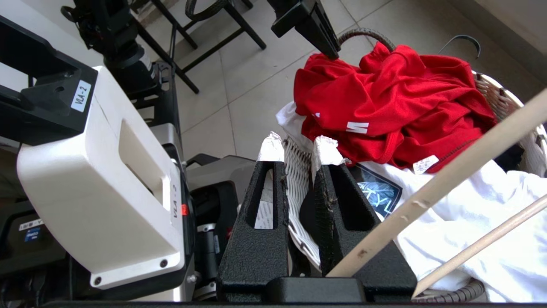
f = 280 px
Operator: How far is the spot at pixel (395, 36) from me, looking through this camera?
Robot: 36.1 inches
Operator: Could you estimate how far the spot at pixel (161, 158) is from the camera?
Robot: 17.1 inches
Operator: How far away from the viewer does the spot at pixel (413, 105) sit?
Robot: 14.0 inches
Operator: Tell me: the spot at pixel (218, 38) or the spot at pixel (171, 105), which is nearer the camera?
Robot: the spot at pixel (171, 105)
Operator: Tell me the distance from the camera to the spot at pixel (100, 150).
Robot: 10.4 inches
Operator: 8 inches — is the spot at pixel (310, 248) closer than that to the camera? (Y/N)
Robot: N
Operator: how far the spot at pixel (161, 158) from the spot at pixel (395, 36)
Robot: 33.6 inches
Operator: Tell me how far it is between the spot at pixel (100, 150) and the spot at pixel (310, 248).
Robot: 11.7 inches
